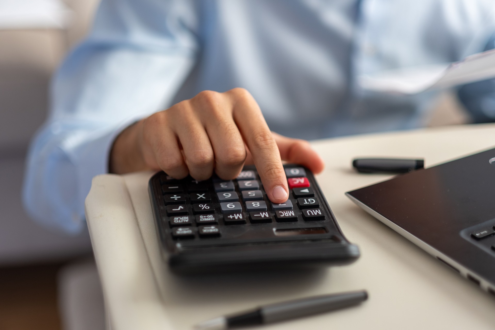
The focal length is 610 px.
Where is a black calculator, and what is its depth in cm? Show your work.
Position in the image: (245, 223)
Edges: (155, 216), (358, 249)
Apparent size = √((358 - 155)² + (249 - 216)²) = 206 px
Real size ≈ 15.5 cm
Distance from the camera = focal length · real size / apparent size = 610 · 15.5 / 206 = 45.9 cm
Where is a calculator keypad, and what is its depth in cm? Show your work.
Position in the image: (236, 206)
Edges: (163, 207), (319, 201)
Apparent size = √((319 - 163)² + (207 - 201)²) = 156 px
Real size ≈ 12.4 cm
Distance from the camera = focal length · real size / apparent size = 610 · 12.4 / 156 = 48.5 cm
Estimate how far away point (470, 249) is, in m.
0.439
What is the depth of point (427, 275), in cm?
44.9
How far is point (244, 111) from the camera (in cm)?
56.8
